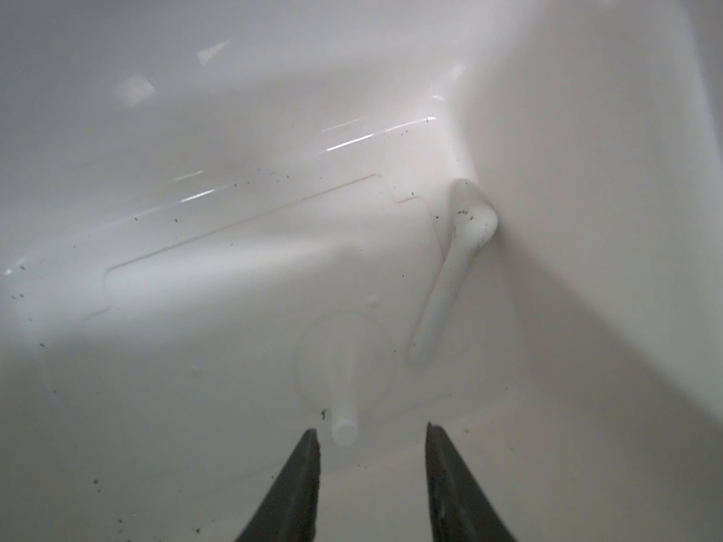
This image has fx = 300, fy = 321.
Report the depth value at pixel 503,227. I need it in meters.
0.176
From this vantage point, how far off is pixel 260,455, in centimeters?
19.2
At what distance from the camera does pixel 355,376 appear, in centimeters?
19.2
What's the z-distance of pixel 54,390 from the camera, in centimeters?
18.1
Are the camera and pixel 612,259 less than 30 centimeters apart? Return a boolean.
true
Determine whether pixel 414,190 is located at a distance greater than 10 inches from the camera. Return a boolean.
false
